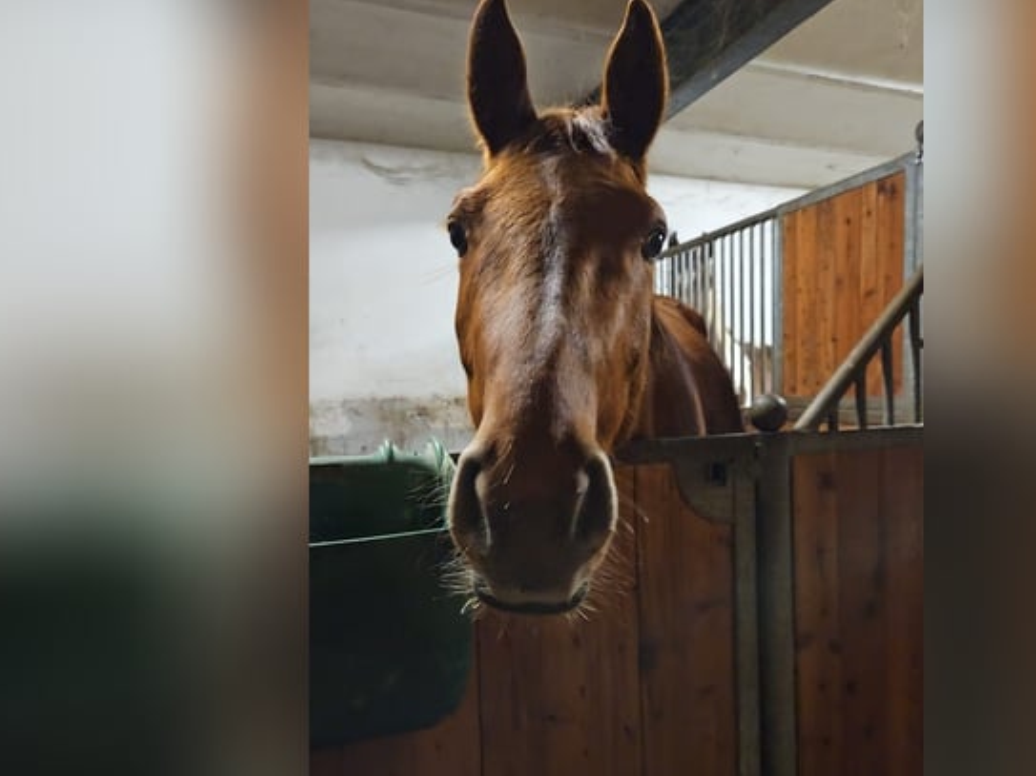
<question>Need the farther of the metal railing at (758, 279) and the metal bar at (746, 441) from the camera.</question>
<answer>the metal railing</answer>
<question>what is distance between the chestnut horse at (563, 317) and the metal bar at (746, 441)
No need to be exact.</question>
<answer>46 cm</answer>
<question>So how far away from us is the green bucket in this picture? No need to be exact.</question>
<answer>79 cm</answer>
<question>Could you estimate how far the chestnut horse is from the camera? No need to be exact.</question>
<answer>76 cm</answer>
